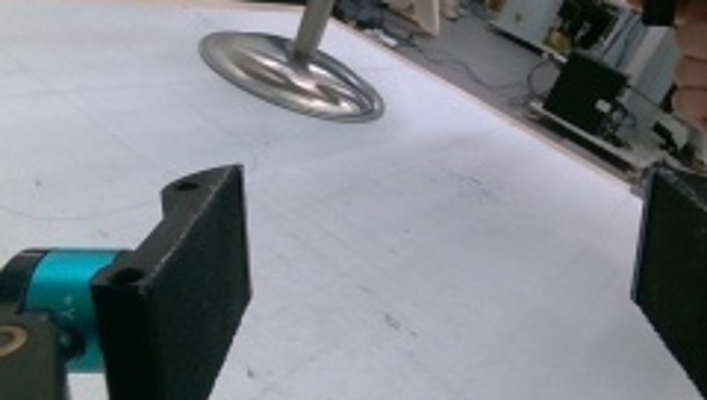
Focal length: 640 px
1. Let me know how far beyond the spot at pixel (x=328, y=145) the spot at pixel (x=469, y=98) sits along the viewing direction.
(A) 0.16 m
(B) 0.24 m
B
2. Say how far the spot at pixel (x=469, y=98) is from the spot at pixel (x=596, y=66).
(A) 5.39 m
(B) 2.60 m
B
3. Let me know the depth of the spot at pixel (x=567, y=136).
(A) 3.09 m
(B) 5.09 m
(C) 8.39 m
A
4. I want to know how far the spot at pixel (x=567, y=136) is from the spot at pixel (x=328, y=145).
(A) 2.89 m
(B) 1.73 m
A
5. Could you estimate how far the spot at pixel (x=596, y=66) is from the camera?
(A) 11.78 m
(B) 5.91 m
(C) 2.97 m
C
6. What distance is the spot at pixel (x=581, y=89) from the camera at?
(A) 5.16 m
(B) 3.03 m
B
7. does the spot at pixel (x=307, y=392) sit further than 0.1 m away from the lens
(A) No
(B) Yes
B
